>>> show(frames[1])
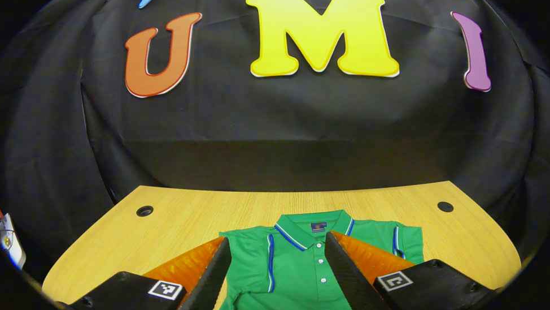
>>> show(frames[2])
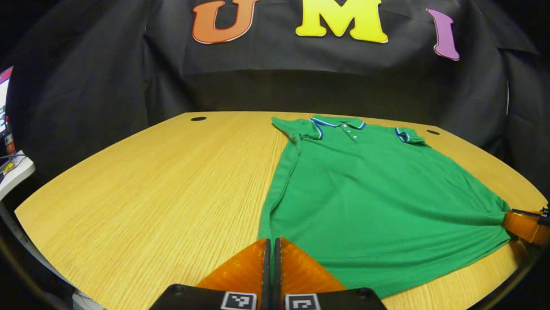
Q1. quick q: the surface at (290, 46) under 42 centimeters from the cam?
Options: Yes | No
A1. No

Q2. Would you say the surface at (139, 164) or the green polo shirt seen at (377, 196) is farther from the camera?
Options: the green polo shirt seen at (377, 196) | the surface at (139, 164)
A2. the surface at (139, 164)

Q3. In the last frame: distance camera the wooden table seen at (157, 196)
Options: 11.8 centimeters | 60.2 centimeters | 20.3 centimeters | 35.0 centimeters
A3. 20.3 centimeters

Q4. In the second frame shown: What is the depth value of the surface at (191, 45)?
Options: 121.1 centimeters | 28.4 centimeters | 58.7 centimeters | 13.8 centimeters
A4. 58.7 centimeters

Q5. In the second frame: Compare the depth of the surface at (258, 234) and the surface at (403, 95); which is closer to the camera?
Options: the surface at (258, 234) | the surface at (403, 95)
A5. the surface at (258, 234)

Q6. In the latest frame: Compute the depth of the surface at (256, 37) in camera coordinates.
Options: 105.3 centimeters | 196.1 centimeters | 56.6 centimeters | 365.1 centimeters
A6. 56.6 centimeters

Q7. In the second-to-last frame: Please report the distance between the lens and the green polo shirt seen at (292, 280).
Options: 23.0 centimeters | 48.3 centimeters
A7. 23.0 centimeters

